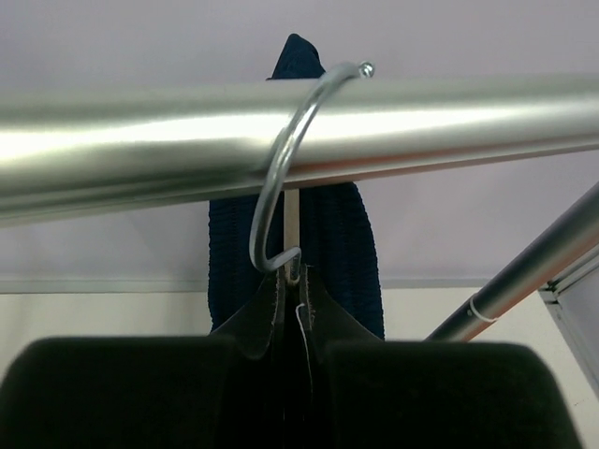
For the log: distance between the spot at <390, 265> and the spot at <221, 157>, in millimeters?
584
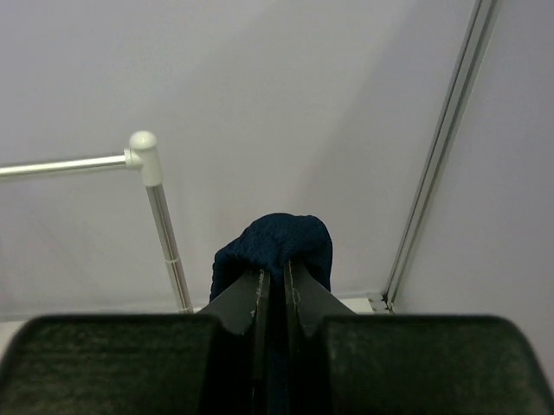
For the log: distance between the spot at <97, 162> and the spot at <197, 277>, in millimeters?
507
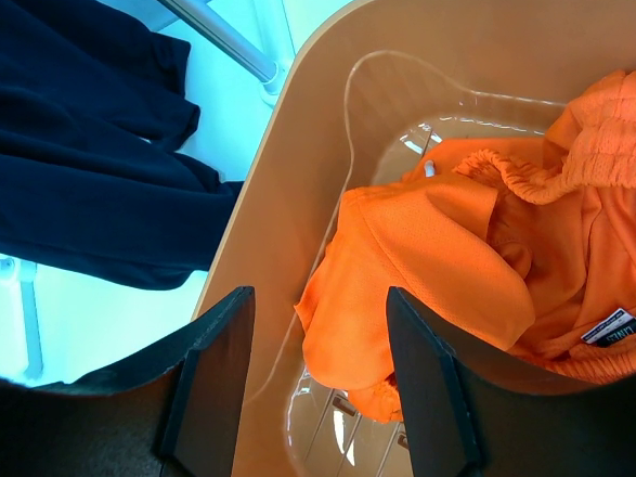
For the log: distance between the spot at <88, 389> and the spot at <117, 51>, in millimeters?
591
